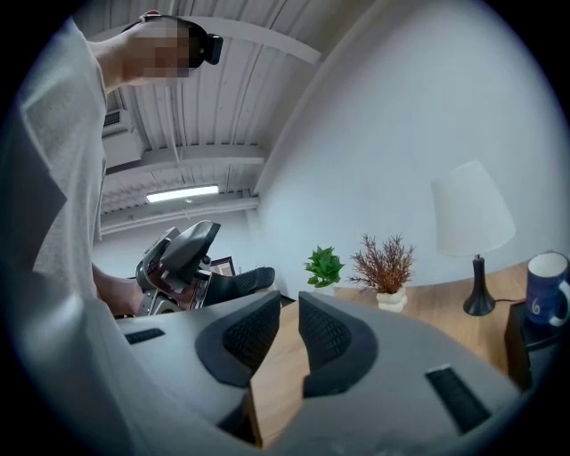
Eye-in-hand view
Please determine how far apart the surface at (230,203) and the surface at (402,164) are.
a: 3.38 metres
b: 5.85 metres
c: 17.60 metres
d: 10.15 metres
a
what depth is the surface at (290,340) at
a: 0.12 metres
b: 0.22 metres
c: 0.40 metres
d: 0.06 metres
c
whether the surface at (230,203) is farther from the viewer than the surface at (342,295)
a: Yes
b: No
a
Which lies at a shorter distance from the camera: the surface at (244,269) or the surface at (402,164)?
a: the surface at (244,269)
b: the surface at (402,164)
b
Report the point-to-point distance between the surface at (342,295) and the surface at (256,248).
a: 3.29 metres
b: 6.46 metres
a
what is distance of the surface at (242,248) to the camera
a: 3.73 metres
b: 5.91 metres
a
